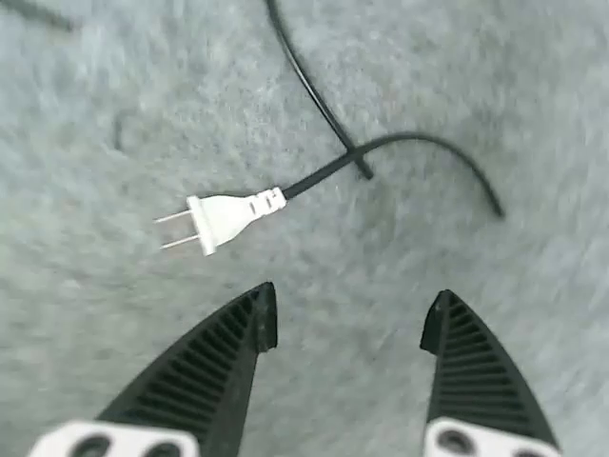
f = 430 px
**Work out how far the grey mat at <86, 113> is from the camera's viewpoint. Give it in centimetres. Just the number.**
17.0

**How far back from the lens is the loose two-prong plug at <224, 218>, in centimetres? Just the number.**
18.7

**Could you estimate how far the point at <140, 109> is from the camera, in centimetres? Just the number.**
17.3

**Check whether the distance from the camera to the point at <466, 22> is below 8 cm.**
No.

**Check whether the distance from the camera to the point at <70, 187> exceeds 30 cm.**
No.

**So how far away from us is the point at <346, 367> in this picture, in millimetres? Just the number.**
214

